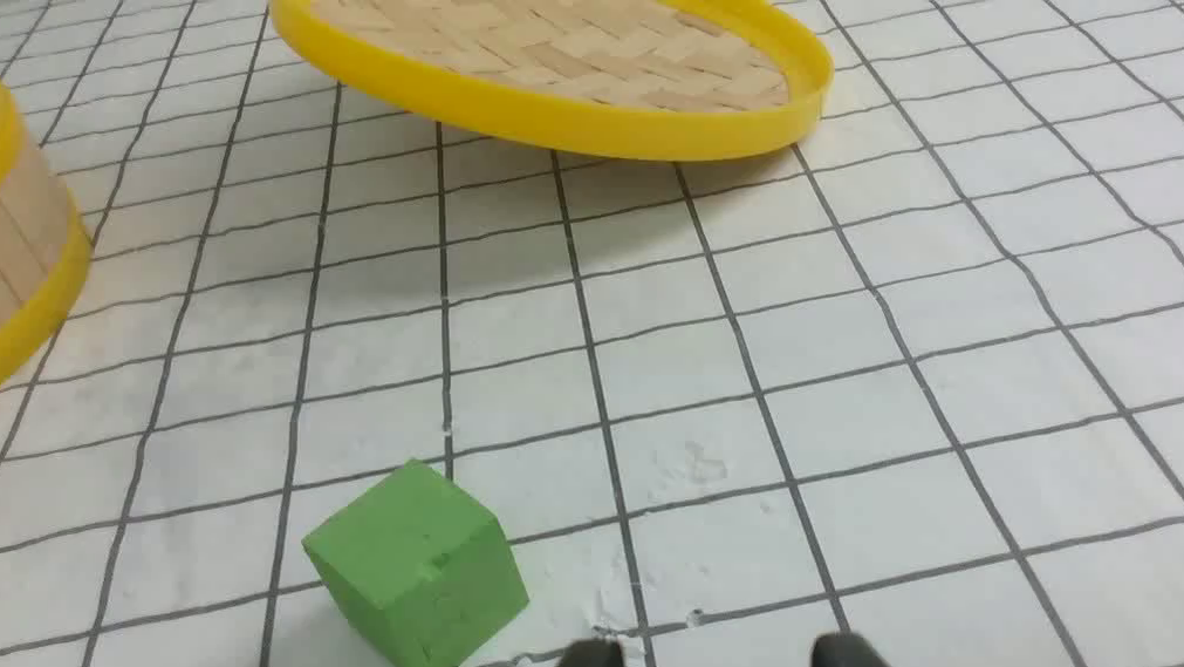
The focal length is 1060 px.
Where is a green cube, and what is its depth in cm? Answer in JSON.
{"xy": [410, 555], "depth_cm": 24.4}
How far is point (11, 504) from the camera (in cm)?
33.0
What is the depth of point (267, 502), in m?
0.316
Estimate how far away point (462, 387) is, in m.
0.345
